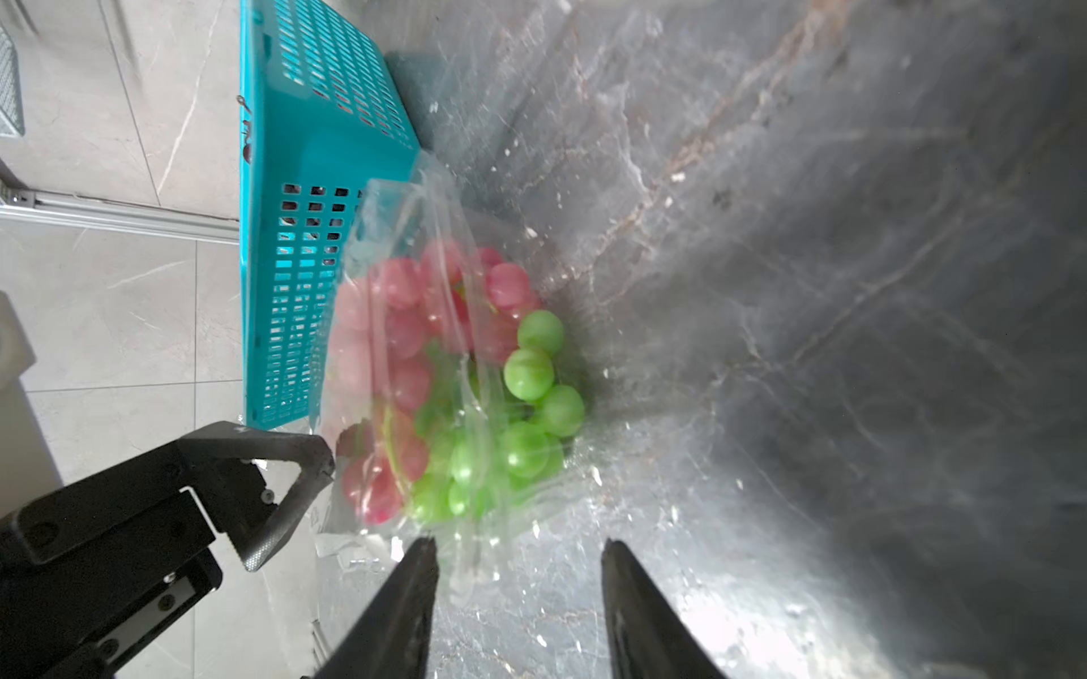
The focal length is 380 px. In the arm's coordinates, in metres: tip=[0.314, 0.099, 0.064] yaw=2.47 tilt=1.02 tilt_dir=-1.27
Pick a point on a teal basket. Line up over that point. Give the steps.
Teal basket: at (326, 128)
Going straight down, the gripper lands at: (661, 505)
Error right in the picture ≈ -0.150 m
Error up in the picture ≈ 0.161 m
Picture right, in the arm's axes = (cos(yaw), sin(yaw)) = (cos(2.47), sin(2.47)) = (-0.783, 0.622)
Picture up, in the arm's axes = (-sin(yaw), cos(yaw)) = (-0.622, -0.783)
Move = error right × picture right + error up × picture up = -0.150 × (-0.783, 0.622) + 0.161 × (-0.622, -0.783) = (0.017, -0.219) m
Goal = tip + move = (0.314, 0.099) + (0.017, -0.219) = (0.331, -0.120) m
Length of the move = √(0.017² + (-0.219)²) = 0.220 m
Lined up before the move (within 0.02 m)? 0.220 ≥ 0.02, so no
